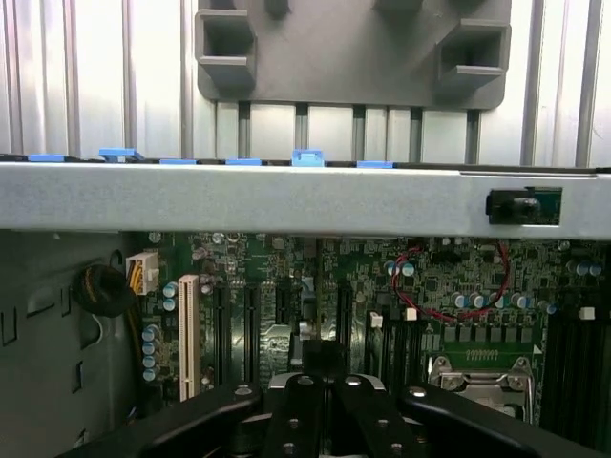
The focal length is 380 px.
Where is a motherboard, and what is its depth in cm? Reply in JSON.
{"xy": [272, 293], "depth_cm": 25.0}
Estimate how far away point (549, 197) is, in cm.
9.7
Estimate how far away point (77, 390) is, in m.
0.20
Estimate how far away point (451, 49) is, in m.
0.24
